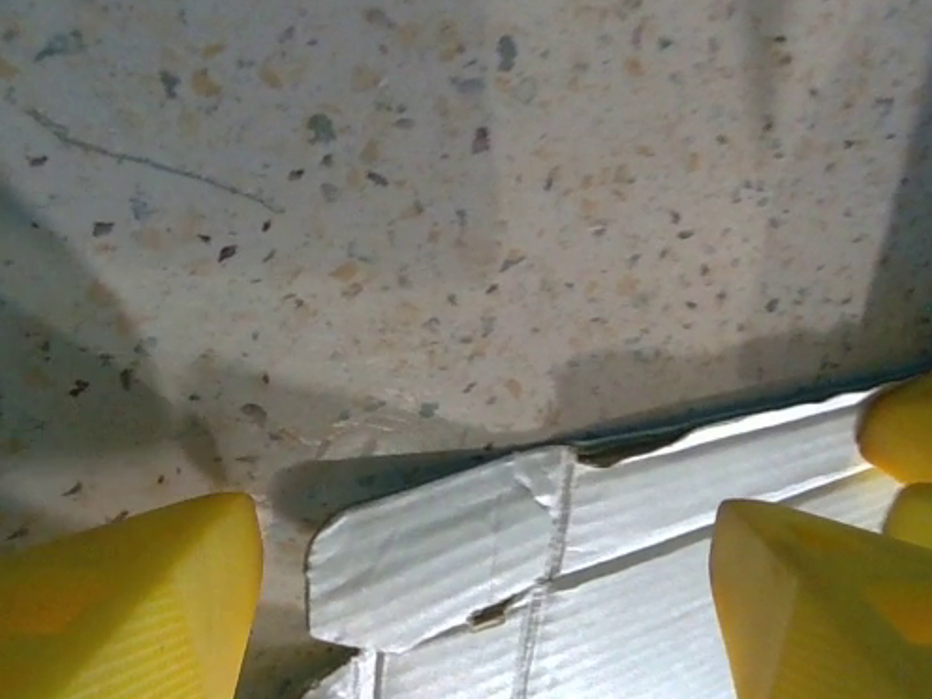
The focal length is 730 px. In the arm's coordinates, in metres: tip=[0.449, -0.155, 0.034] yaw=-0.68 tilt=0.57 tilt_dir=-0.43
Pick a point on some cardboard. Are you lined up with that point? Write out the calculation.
Cardboard: pixel (530, 587)
Going straight down, the gripper lands at: (411, 456)
Gap right in the image ≈ 0.023 m
Gap up in the image ≈ -0.036 m
Image right, in the arm's axes = (cos(yaw), sin(yaw)) = (cos(-0.68), sin(-0.68)) = (0.778, -0.629)
Image up, in the arm's axes = (-sin(yaw), cos(yaw)) = (0.629, 0.778)
Move = gap right * image right + gap up * image up = 0.023 * (0.778, -0.629) + (-0.036) * (0.629, 0.778) = (-0.005, -0.042) m
Target = tip + move = (0.449, -0.155) + (-0.005, -0.042) = (0.444, -0.197) m
Length of the move = sqrt((-0.005)^2 + (-0.042)^2) = 0.042 m
Lined up (within 0.02 m)? 0.042 >= 0.02, so no
